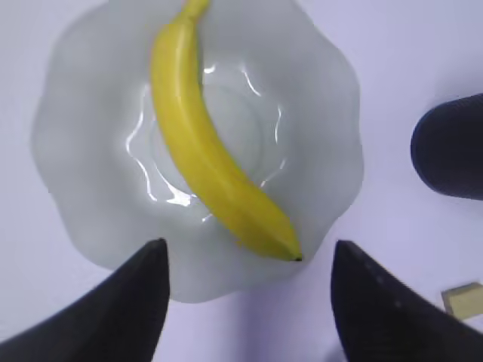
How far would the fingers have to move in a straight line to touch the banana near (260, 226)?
about 128 mm
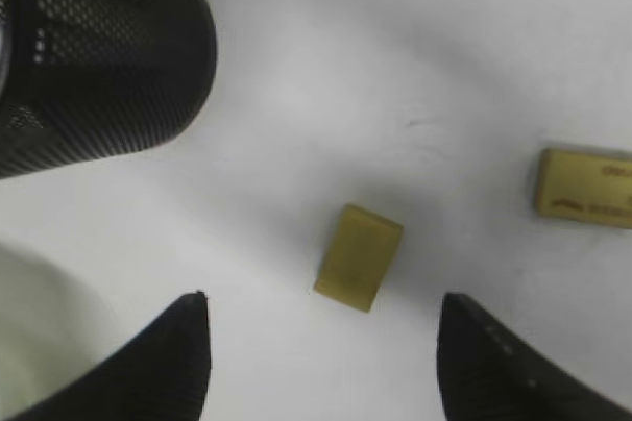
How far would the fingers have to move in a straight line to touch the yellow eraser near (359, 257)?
about 68 mm
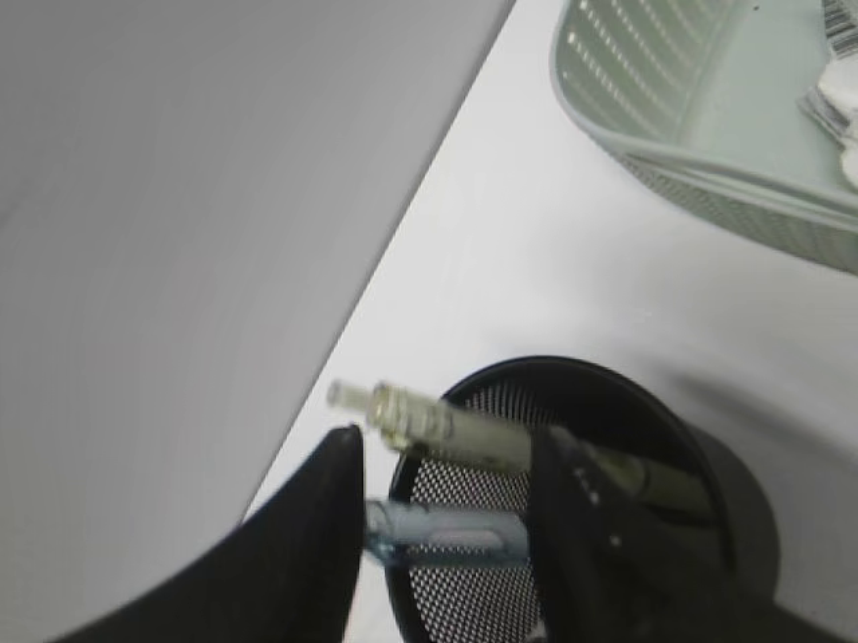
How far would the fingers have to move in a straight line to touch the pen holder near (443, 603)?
about 58 mm
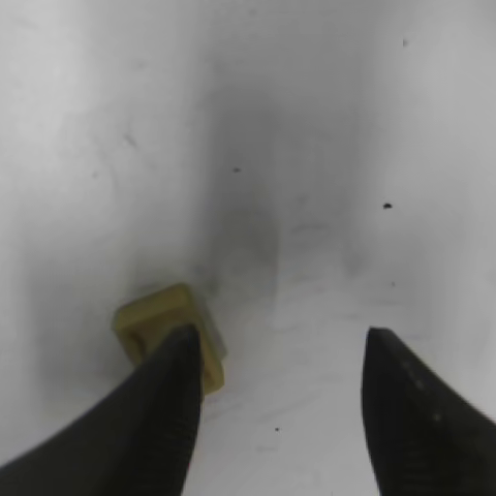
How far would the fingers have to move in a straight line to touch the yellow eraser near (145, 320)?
about 49 mm
